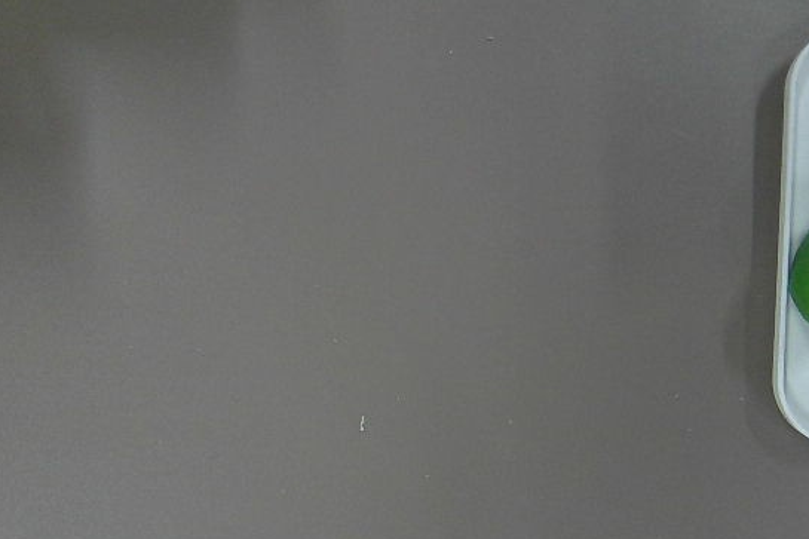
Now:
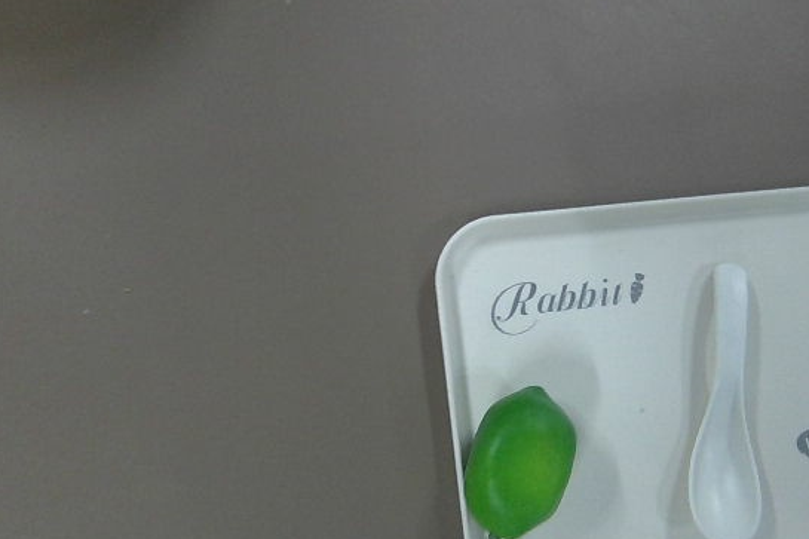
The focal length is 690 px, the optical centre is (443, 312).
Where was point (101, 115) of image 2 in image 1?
out of view
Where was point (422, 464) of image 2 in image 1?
[741, 257]
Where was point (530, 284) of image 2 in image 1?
out of view
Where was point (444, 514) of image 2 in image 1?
[753, 307]
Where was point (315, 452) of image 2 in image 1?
[647, 227]
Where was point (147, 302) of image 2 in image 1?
[513, 55]
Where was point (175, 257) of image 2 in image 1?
[544, 16]
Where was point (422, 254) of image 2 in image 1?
[771, 57]
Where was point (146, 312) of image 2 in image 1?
[511, 64]
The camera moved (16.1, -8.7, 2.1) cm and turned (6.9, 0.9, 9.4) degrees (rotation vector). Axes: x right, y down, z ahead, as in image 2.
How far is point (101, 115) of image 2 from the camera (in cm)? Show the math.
Match in image 1: out of view, so can't triangulate
Depth by eye ≈ 36.0 cm
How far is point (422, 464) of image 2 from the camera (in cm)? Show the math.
Match in image 1: (741, 257)
Lens distortion: small
Without the rotation = (741, 257) rotated by (-6.9, -0.9, -9.4) degrees = (720, 294)
Shift in x = 720 - 422 = 298 px
Pixels from centre = 720 - 443 = 277 px
Depth = (focal length * move right - pixels from centre * move ahead) / shift = (690 * 16.1 - 277 * 2.1) / 298 = (11109 - 581.7) / 298 = 10527.3 / 298 = 35.3 cm
